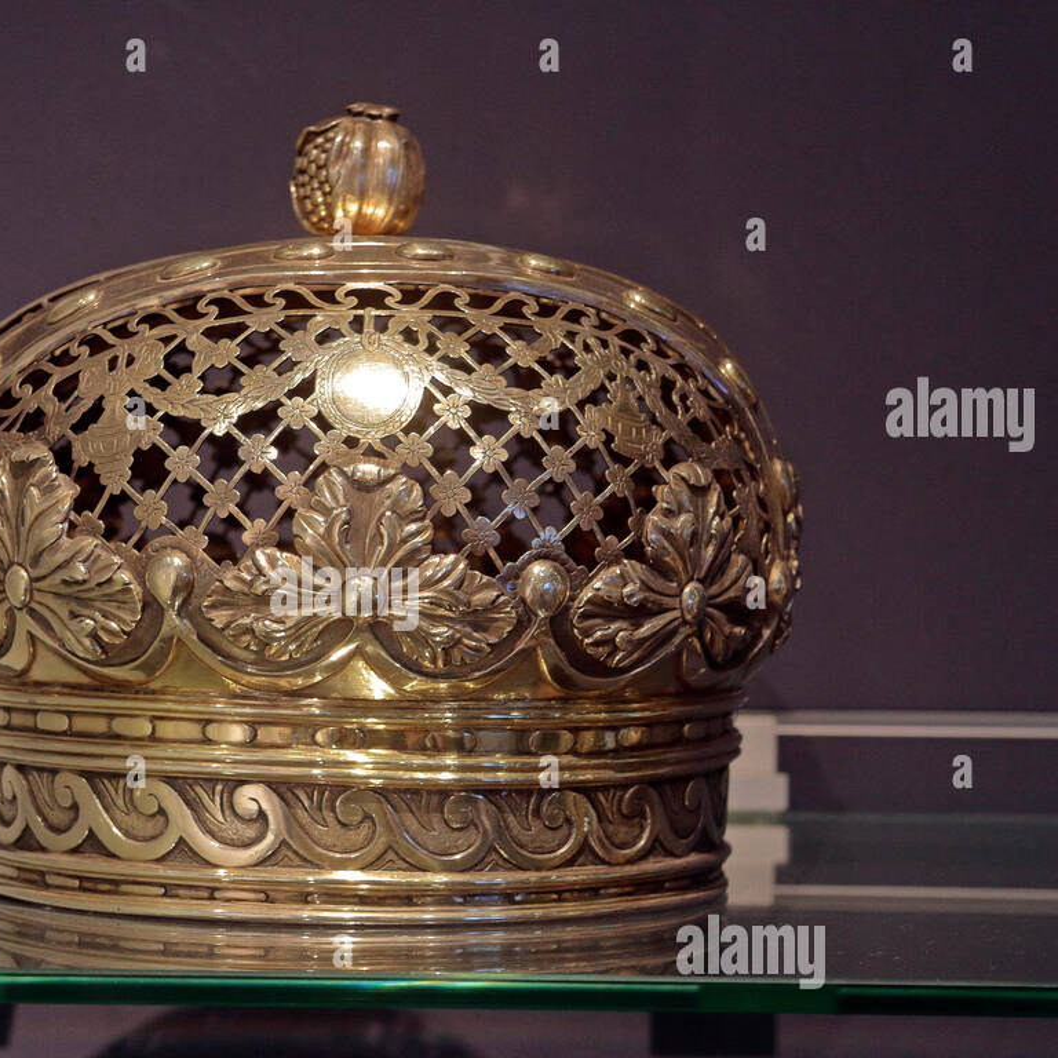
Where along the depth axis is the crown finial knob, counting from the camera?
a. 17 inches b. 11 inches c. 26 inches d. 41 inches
c
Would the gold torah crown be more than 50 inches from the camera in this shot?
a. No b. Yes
a
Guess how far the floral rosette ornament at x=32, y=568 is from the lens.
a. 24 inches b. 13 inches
a
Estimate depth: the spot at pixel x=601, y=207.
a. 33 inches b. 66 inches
a
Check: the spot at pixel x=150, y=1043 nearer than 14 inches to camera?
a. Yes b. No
b
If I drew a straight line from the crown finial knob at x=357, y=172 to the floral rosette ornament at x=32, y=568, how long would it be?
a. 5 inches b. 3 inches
a
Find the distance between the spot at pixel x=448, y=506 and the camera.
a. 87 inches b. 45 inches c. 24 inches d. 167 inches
c
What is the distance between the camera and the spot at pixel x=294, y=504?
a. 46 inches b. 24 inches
b
